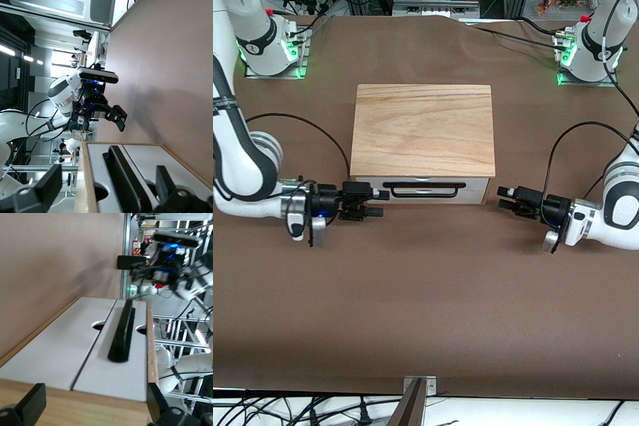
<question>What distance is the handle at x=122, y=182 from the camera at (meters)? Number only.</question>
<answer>0.224</answer>
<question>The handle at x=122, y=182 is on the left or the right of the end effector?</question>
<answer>right</answer>
